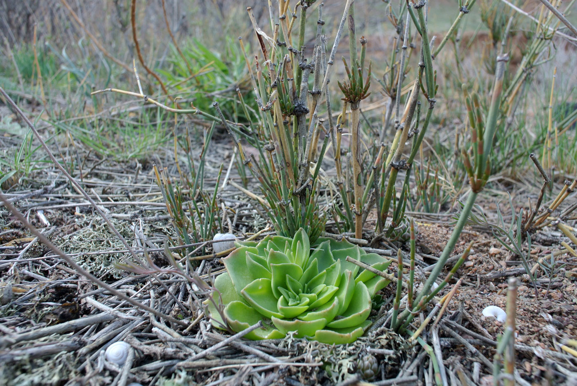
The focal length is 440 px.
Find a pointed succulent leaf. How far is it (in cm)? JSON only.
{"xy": [247, 319], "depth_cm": 17.7}
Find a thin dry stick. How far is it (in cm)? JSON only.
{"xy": [225, 342], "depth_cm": 16.2}
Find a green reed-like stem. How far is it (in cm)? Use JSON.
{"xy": [398, 289], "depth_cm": 15.8}
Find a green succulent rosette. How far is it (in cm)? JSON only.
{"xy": [298, 289], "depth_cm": 18.9}
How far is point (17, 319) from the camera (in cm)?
17.5
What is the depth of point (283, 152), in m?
0.20
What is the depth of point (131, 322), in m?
0.18
